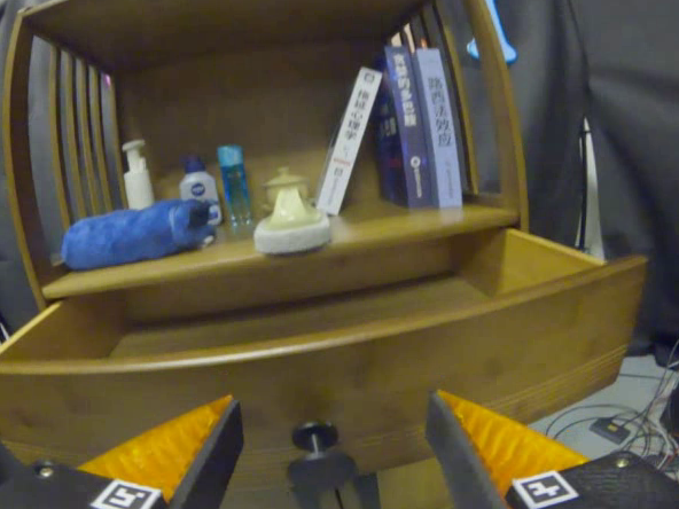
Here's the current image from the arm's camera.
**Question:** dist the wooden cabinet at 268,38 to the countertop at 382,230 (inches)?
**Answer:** Roughly 19 in.

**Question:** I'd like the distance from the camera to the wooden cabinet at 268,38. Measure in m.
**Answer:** I'd say 0.56 m.

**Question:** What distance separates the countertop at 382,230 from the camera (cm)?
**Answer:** Maybe 38 cm.

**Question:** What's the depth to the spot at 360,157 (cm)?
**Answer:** Roughly 67 cm from the viewpoint.

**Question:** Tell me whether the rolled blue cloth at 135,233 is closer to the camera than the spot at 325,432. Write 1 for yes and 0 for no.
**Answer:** 0

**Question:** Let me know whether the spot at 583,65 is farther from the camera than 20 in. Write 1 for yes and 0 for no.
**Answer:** 1

